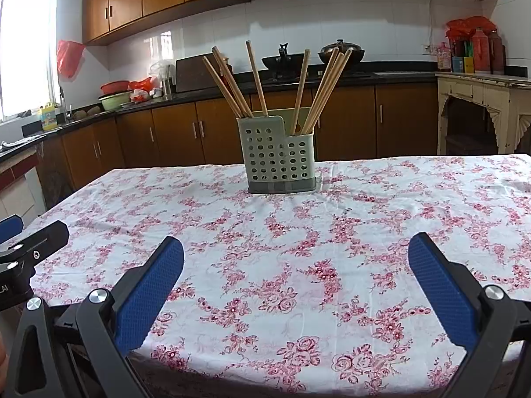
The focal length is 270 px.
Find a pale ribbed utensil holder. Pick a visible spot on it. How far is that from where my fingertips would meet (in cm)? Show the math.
Where the fingertips would meet: at (299, 233), depth ≈ 12.9 cm
Pale ribbed utensil holder: at (278, 162), depth ≈ 47.7 cm
Forward = object depth - fingertip depth = 47.7 - 12.9 = 34.8 cm
Right of the fingertips ≈ -3.3 cm
Down from the fingertips ≈ -3.1 cm
Total distance = √(forward² + right² + down²) = √(34.8² + (-3.3)² + (-3.1)²) = 35.1 cm
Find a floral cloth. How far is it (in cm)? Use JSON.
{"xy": [298, 312], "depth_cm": 23.4}
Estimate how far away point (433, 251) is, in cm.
9.2
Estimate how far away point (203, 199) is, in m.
0.49
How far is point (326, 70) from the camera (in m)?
0.39
